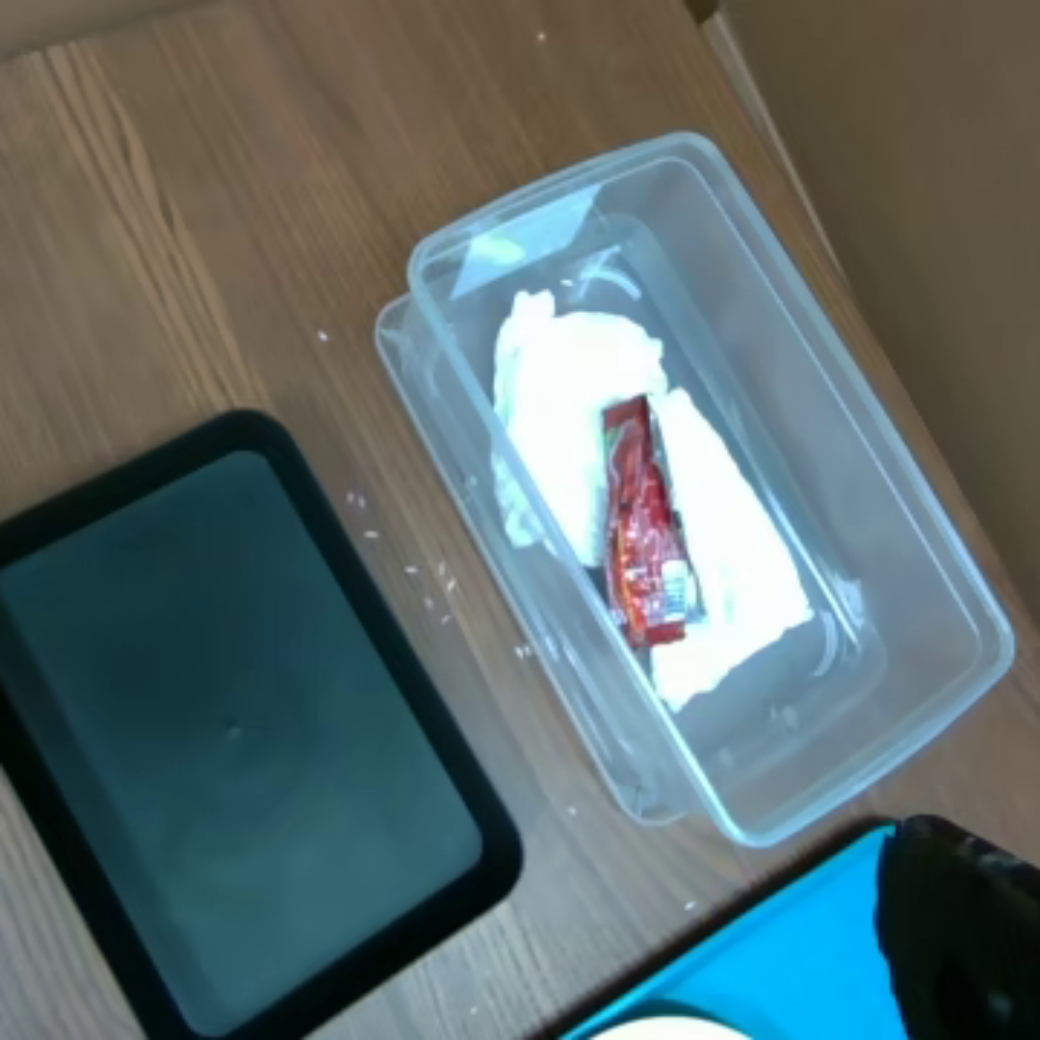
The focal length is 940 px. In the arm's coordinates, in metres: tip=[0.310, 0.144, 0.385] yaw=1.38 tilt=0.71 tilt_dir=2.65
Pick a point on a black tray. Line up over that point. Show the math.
Black tray: pixel (218, 767)
Spot straight below the gripper: (241, 755)
Error right in the picture ≈ -0.011 m
Error up in the picture ≈ -0.006 m
Picture right, in the arm's axes = (cos(yaw), sin(yaw)) = (cos(1.38), sin(1.38)) = (0.190, 0.982)
Picture up, in the arm's axes = (-sin(yaw), cos(yaw)) = (-0.982, 0.190)
Move = error right * picture right + error up * picture up = -0.011 * (0.190, 0.982) + (-0.006) * (-0.982, 0.190) = (0.004, -0.012) m
Goal = tip + move = (0.310, 0.144) + (0.004, -0.012) = (0.314, 0.132) m
Distance to move = sqrt(0.004^2 + (-0.012)^2) = 0.013 m
Lined up before moving (within 0.02 m)? 0.013 < 0.02, so yes
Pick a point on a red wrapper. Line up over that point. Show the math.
Red wrapper: pixel (642, 521)
Spot straight below the gripper: (241, 755)
Error right in the picture ≈ 0.201 m
Error up in the picture ≈ 0.122 m
Picture right, in the arm's axes = (cos(yaw), sin(yaw)) = (cos(1.38), sin(1.38)) = (0.190, 0.982)
Picture up, in the arm's axes = (-sin(yaw), cos(yaw)) = (-0.982, 0.190)
Move = error right * picture right + error up * picture up = 0.201 * (0.190, 0.982) + 0.122 * (-0.982, 0.190) = (-0.082, 0.221) m
Goal = tip + move = (0.310, 0.144) + (-0.082, 0.221) = (0.228, 0.365) m
Distance to move = sqrt((-0.082)^2 + 0.221^2) = 0.236 m
Lined up before moving (within 0.02 m)? 0.236 >= 0.02, so no
